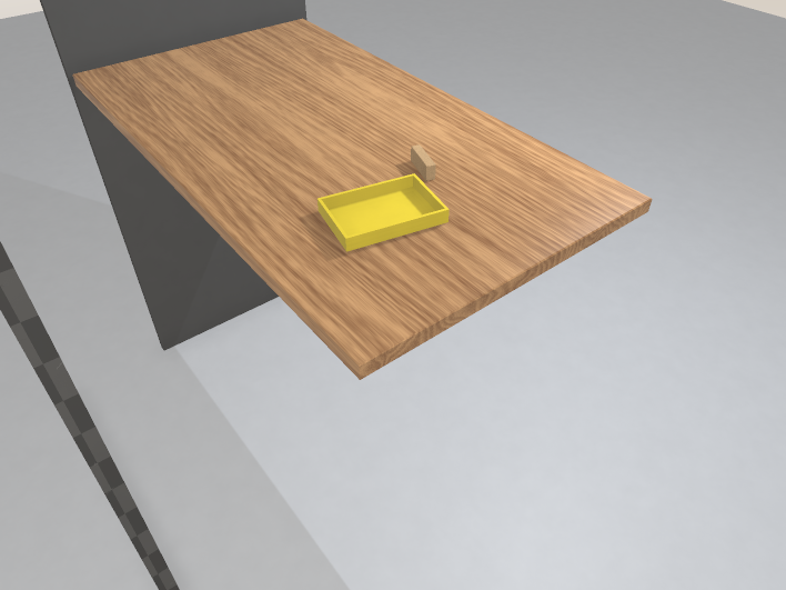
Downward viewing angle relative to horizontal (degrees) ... 42
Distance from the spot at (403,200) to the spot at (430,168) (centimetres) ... 8.5
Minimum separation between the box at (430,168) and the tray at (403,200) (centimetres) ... 2.6
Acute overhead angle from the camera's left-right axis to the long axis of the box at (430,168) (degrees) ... 70
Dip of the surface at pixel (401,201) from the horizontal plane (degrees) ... 0
